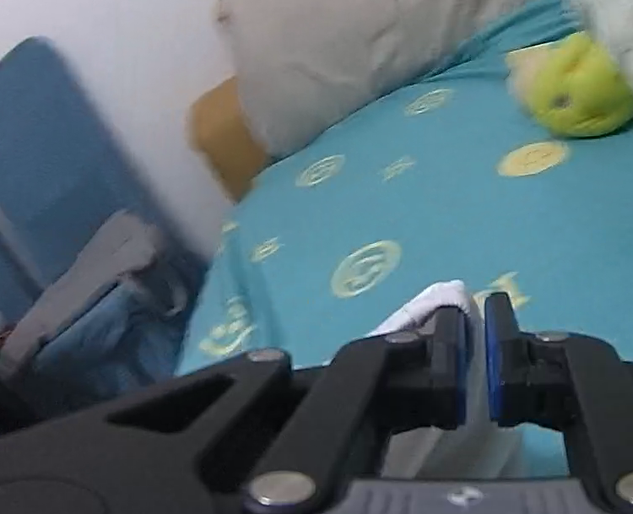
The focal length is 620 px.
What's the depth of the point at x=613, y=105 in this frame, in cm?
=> 56.4
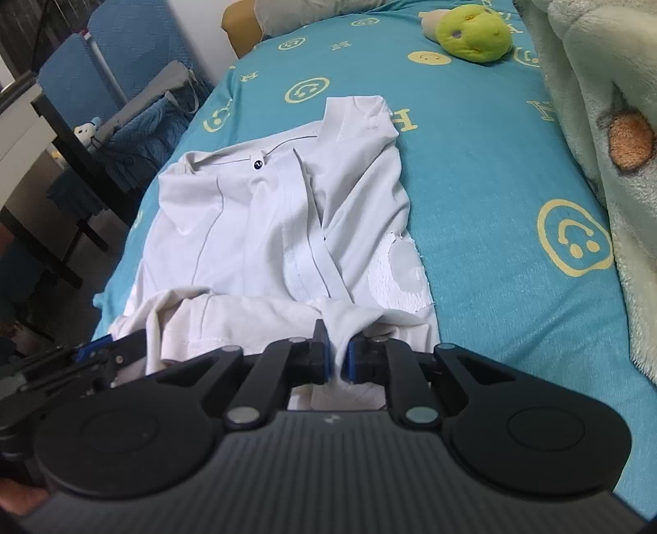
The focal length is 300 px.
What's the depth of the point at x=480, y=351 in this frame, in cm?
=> 15.4
